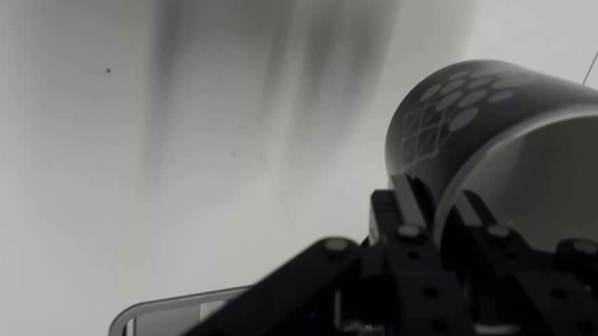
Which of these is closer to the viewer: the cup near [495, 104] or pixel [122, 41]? Checking the cup near [495, 104] against pixel [122, 41], the one with less depth is the cup near [495, 104].
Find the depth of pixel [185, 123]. The image puts pixel [185, 123] at a depth of 26.1 centimeters.
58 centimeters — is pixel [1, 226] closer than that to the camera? Yes.
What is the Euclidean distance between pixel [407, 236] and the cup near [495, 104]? A straight line from pixel [407, 236] to the cup near [495, 104] would be 5.7 centimeters long.
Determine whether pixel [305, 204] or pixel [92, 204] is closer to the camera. The nearer to the camera, of pixel [305, 204] and pixel [92, 204], is pixel [92, 204].
